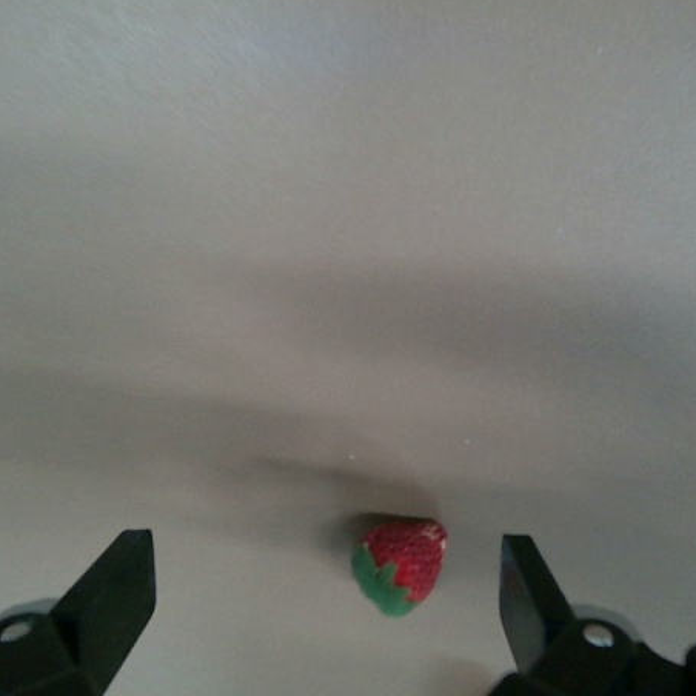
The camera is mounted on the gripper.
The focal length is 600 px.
Ignore everything else; how wide is the strawberry at pixel (396, 561)?
[a] 3.2 cm
[b] 0.9 cm
[c] 1.7 cm
a

How far does the camera sit from the strawberry at pixel (396, 561)?
[a] 20.7 cm
[b] 33.8 cm
a

